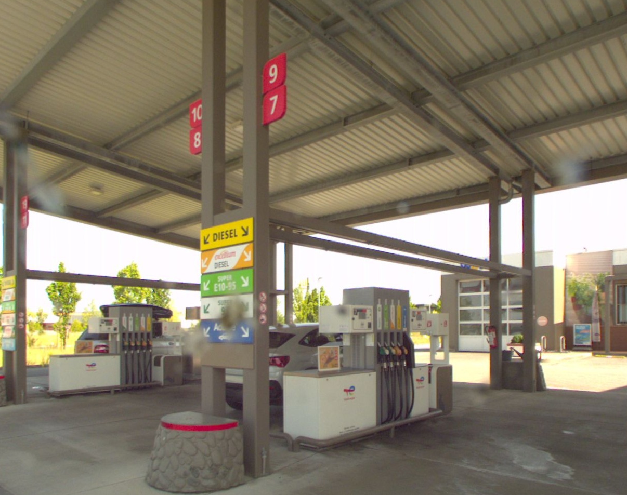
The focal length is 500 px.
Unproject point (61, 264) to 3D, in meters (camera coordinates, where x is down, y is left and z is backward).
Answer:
(0.97, 16.09, -30.55)

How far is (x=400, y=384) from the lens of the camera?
6994mm

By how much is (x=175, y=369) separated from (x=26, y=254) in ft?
15.1

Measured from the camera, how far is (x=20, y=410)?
337 inches

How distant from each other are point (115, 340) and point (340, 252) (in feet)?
22.2

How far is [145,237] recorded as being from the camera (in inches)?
738

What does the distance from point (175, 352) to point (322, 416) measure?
7.91m

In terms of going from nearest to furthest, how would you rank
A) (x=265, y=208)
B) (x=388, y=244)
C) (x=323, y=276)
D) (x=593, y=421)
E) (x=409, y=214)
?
(x=265, y=208)
(x=388, y=244)
(x=593, y=421)
(x=409, y=214)
(x=323, y=276)

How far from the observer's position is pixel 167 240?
19.0m

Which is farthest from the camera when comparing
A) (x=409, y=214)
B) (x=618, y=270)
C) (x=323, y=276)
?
(x=323, y=276)

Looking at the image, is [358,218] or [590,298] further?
[590,298]

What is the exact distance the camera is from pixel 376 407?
6758 millimetres

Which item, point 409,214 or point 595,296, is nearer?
point 409,214

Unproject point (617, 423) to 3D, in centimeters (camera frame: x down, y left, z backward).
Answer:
(254, -436, -755)

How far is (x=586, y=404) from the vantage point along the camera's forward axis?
9147 mm

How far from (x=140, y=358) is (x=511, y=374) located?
28.4 ft

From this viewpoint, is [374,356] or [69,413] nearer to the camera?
[374,356]

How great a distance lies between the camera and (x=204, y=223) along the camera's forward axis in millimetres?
5596

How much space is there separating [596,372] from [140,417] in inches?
510

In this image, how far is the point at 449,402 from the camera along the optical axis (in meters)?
9.38

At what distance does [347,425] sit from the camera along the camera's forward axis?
6.21 m

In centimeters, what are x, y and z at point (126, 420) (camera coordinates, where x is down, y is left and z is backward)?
(277, 307, -762)

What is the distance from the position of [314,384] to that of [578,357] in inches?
671
